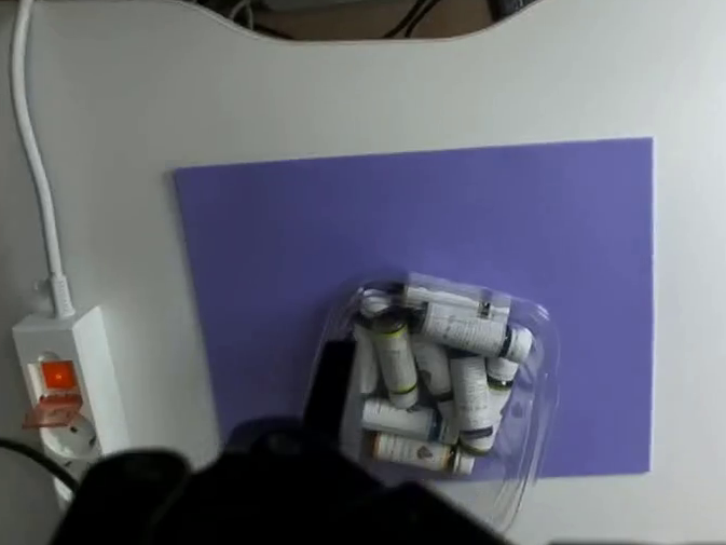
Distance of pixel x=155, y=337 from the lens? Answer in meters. 0.605 meters
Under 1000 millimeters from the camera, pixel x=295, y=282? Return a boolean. true
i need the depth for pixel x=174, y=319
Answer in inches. 23.6 inches
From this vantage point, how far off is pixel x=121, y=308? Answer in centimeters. 59.9 centimeters
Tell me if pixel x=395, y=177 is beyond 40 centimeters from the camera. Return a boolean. true
